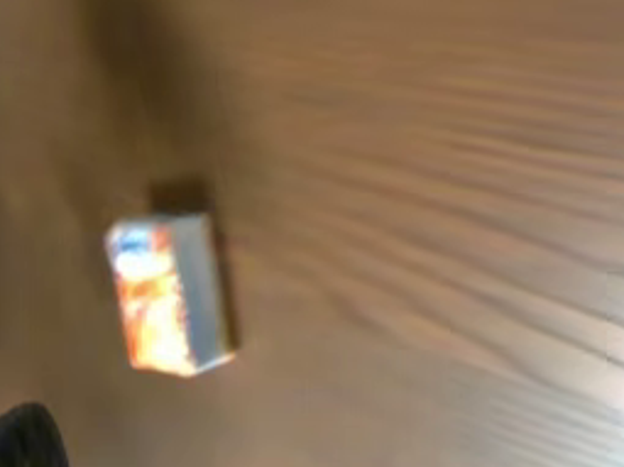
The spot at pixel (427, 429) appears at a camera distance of 33.4 centimetres.
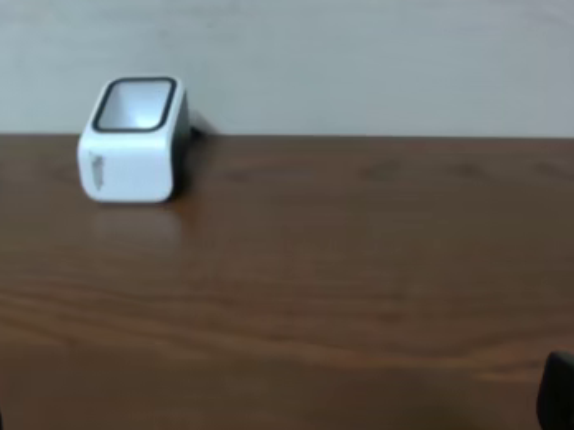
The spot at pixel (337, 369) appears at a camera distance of 32.0 centimetres.
